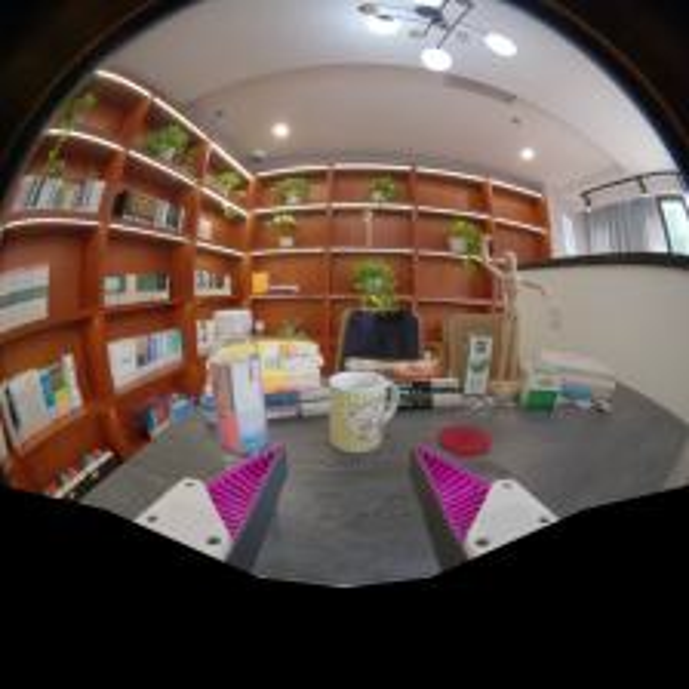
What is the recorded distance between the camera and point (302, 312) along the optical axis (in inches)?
109.05

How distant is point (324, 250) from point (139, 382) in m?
1.961

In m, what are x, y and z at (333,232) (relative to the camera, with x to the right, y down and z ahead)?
(-0.125, -1.103, 2.523)

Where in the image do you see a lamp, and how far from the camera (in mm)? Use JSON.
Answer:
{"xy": [512, 287], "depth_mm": 499}

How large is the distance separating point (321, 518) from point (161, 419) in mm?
1756

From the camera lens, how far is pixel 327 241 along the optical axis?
241.8 centimetres

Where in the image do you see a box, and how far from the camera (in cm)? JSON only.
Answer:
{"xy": [478, 364], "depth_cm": 54.0}

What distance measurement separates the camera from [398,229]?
245.1cm

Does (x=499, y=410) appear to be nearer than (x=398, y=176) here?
Yes

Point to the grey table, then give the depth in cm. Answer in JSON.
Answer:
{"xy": [339, 509], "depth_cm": 23.9}

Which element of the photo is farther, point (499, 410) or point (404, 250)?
point (404, 250)

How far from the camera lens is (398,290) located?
2.568m

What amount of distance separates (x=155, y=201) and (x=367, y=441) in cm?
205.9

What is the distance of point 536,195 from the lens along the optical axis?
2.070m

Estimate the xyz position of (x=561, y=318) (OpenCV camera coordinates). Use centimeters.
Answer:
(94.3, -10.8, 88.7)

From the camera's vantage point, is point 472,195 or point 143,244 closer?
point 143,244

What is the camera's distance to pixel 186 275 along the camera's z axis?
1714mm

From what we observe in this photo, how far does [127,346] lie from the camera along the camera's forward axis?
1.166 m

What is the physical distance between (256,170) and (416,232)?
1.799 m

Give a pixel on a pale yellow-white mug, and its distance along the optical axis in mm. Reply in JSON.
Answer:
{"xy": [361, 410], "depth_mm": 338}

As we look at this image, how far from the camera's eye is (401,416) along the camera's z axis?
1.519 feet
